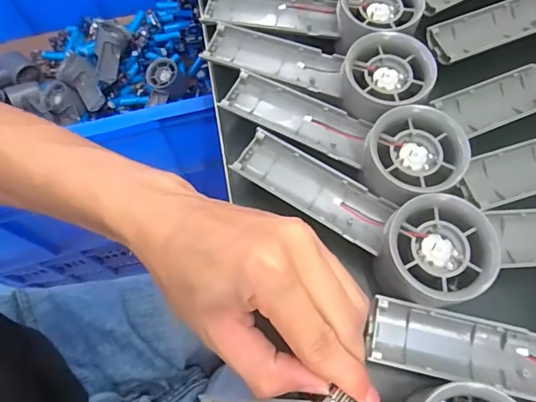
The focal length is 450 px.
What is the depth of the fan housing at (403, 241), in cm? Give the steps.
Endpoints: (230, 167), (501, 260)
Physical span ≈ 17.7 cm
Span in pixels = sqrt((501 - 230)^2 + (260 - 167)^2) = 287 px
Distance = focal length * physical span / span in pixels = 450 * 17.7 / 287 = 27.8 cm
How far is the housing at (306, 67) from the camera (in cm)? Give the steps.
Endpoints: (203, 56), (436, 67)
Physical span ≈ 16.2 cm
Span in pixels = sqrt((436 - 203)^2 + (67 - 56)^2) = 233 px
Distance = focal length * physical span / span in pixels = 450 * 16.2 / 233 = 31.3 cm
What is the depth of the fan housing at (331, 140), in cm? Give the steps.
Endpoints: (242, 70), (461, 178)
Physical span ≈ 15.8 cm
Span in pixels = sqrt((461 - 242)^2 + (178 - 70)^2) = 244 px
Distance = focal length * physical span / span in pixels = 450 * 15.8 / 244 = 29.1 cm
